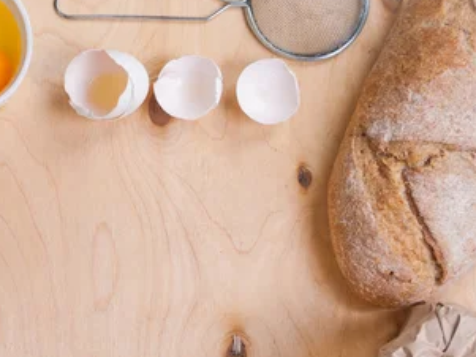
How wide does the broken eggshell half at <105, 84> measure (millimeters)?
The broken eggshell half at <105, 84> has a width of 48 millimetres.
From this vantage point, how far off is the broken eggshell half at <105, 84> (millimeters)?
The broken eggshell half at <105, 84> is at a depth of 810 millimetres.
